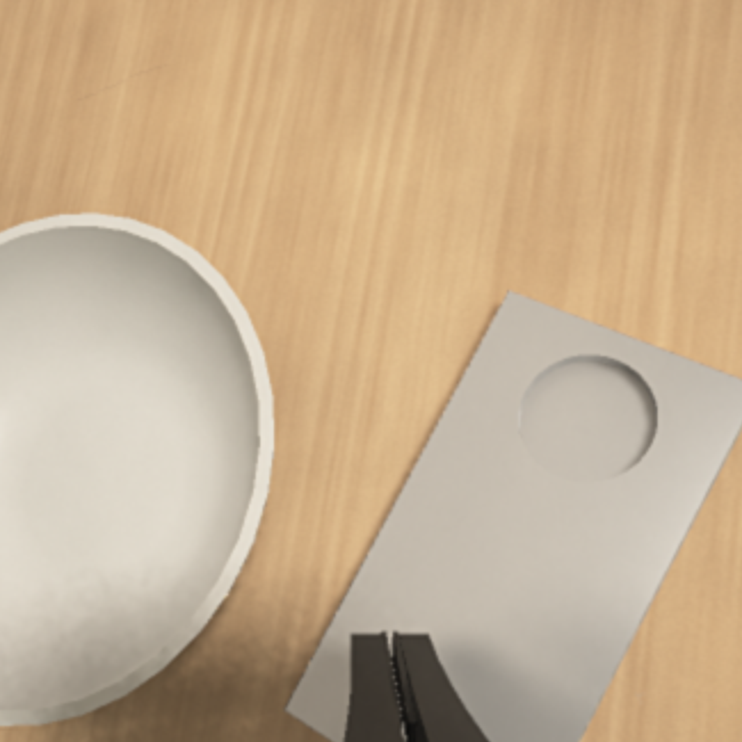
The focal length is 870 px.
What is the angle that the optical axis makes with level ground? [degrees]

67 degrees.

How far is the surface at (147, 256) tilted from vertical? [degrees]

24 degrees.

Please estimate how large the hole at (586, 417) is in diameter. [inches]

1.1 inches.

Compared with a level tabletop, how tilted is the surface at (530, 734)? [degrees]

0 degrees.

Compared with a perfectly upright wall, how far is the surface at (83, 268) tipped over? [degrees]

31 degrees.

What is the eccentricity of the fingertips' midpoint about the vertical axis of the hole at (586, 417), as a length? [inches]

2.2 inches.

